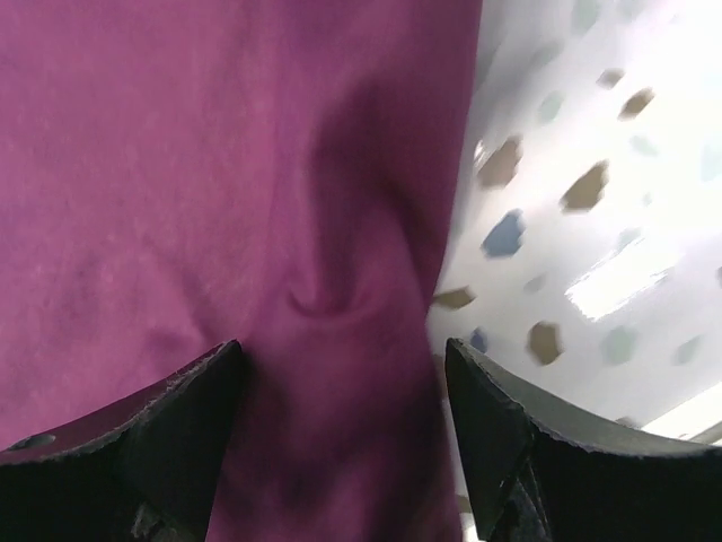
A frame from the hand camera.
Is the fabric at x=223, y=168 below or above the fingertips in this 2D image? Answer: Above
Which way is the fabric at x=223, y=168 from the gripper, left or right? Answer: Left
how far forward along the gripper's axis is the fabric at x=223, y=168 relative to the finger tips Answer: 4.4 centimetres
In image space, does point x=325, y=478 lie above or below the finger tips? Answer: Below
